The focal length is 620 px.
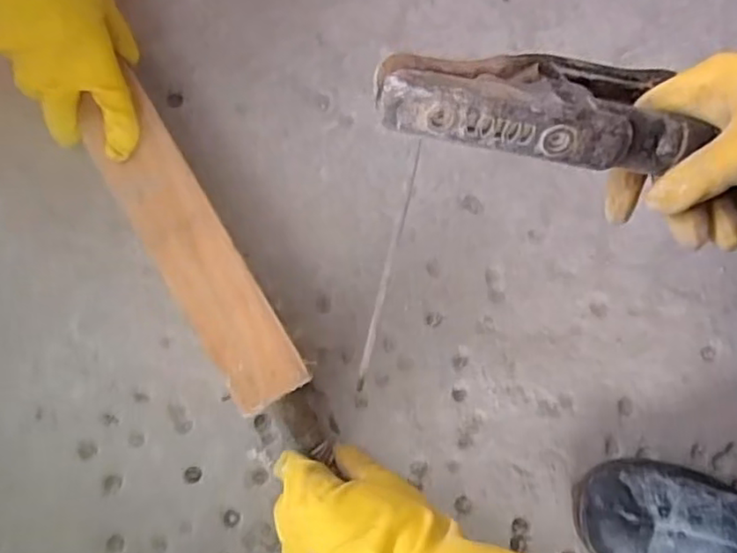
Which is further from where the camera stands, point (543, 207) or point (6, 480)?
point (543, 207)

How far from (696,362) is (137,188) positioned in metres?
0.490

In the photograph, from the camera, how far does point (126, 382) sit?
50.1cm

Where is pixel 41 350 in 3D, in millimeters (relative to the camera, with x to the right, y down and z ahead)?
(-259, 59, 494)

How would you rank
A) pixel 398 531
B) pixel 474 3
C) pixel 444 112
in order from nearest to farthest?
pixel 444 112 < pixel 398 531 < pixel 474 3

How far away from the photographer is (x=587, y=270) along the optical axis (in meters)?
0.552

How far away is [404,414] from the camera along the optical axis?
52.1 cm

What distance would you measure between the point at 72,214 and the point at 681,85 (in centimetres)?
44.9

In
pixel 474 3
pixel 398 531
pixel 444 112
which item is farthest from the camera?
pixel 474 3

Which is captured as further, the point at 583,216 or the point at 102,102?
the point at 583,216

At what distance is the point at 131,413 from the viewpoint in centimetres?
49.8

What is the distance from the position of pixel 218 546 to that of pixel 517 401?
0.269 meters

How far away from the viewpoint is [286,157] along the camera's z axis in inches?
21.34

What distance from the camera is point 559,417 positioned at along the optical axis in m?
0.532

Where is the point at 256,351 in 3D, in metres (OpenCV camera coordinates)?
(-0.085, 0.057, 0.477)

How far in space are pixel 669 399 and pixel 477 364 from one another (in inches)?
6.81

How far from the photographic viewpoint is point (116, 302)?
509 mm

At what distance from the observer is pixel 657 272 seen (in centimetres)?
55.5

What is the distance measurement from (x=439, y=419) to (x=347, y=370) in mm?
89

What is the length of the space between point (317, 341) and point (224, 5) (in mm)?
301

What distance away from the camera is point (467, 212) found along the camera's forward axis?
55.4cm

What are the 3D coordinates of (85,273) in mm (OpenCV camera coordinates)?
(-230, -3, 508)
